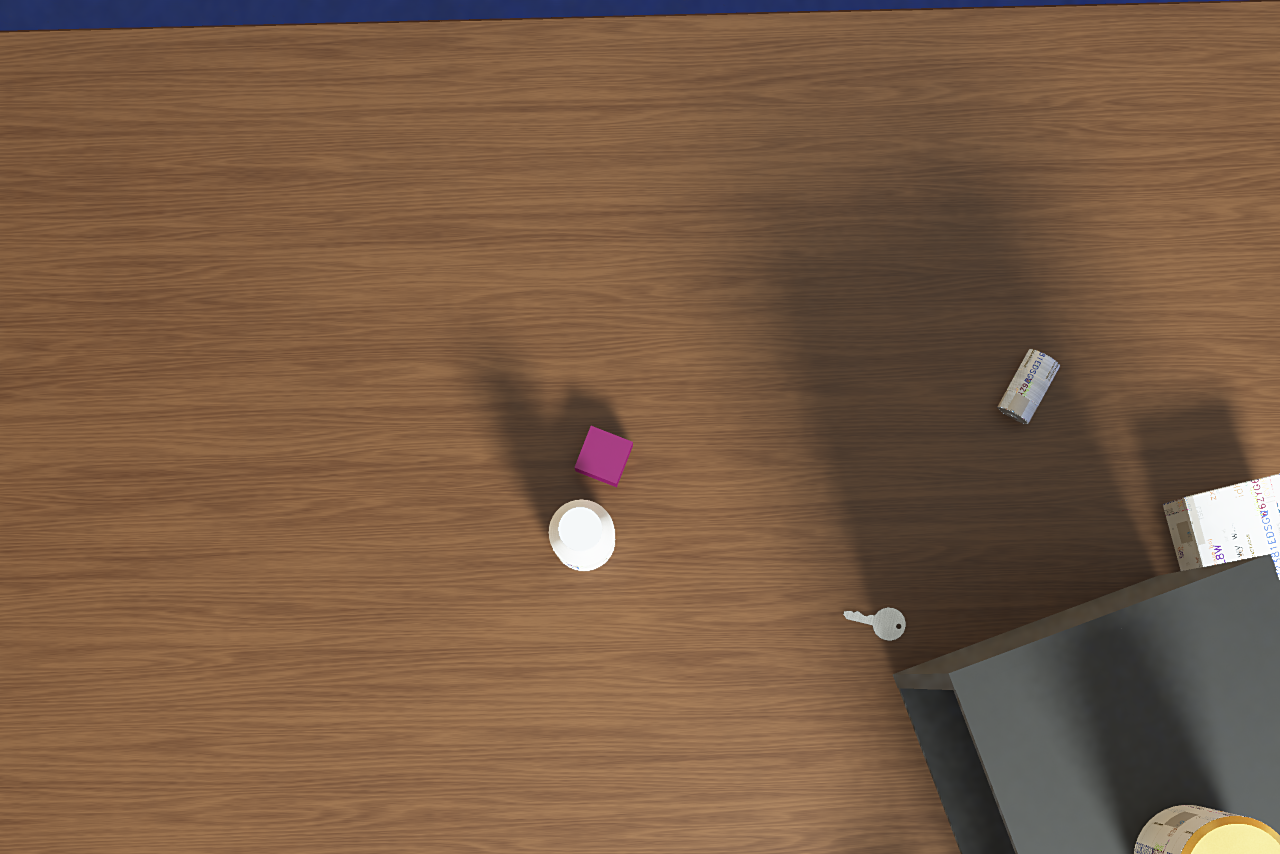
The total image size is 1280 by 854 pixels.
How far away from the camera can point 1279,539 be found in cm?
166.8

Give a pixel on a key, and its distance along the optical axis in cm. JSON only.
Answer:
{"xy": [881, 622], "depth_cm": 172.8}

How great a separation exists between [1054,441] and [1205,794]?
39.6 cm

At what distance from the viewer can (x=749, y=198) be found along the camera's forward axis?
5.788 ft

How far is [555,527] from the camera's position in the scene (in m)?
1.640

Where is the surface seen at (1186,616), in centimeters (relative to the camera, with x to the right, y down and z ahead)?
(33.3, 11.5, 142.3)

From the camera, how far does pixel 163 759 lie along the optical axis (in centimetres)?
171.8

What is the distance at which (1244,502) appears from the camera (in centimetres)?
167.0

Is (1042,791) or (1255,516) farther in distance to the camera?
(1255,516)

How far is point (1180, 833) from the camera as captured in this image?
1.318 meters

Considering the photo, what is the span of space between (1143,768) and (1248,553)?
1.007 ft

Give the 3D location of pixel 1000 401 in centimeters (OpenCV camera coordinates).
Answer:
(26.8, -1.9, 173.5)

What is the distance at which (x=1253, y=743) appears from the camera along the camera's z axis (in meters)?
1.415

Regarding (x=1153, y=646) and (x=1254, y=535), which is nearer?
(x=1153, y=646)

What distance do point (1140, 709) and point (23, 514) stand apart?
2.732 ft

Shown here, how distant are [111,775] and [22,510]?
0.207m

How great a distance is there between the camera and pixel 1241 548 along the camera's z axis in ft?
5.469

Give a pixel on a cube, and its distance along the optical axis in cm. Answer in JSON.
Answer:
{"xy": [603, 456], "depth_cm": 171.0}
